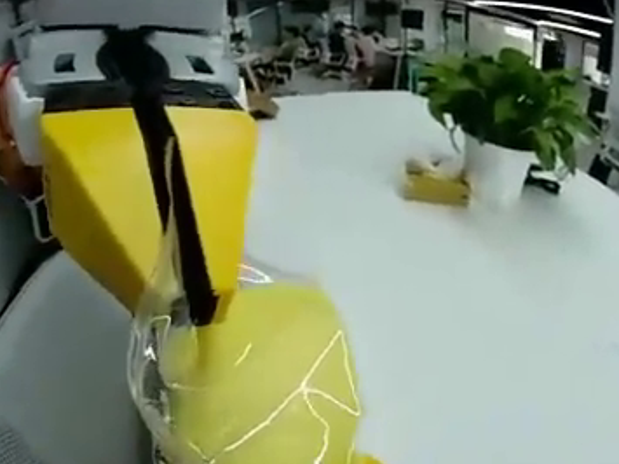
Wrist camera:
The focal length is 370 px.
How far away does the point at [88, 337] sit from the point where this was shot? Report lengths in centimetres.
30.4 centimetres
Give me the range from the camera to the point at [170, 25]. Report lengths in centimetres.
12.6 centimetres
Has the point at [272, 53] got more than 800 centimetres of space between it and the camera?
no
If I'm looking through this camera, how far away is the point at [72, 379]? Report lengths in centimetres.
26.4 centimetres
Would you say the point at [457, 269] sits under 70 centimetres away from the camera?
yes
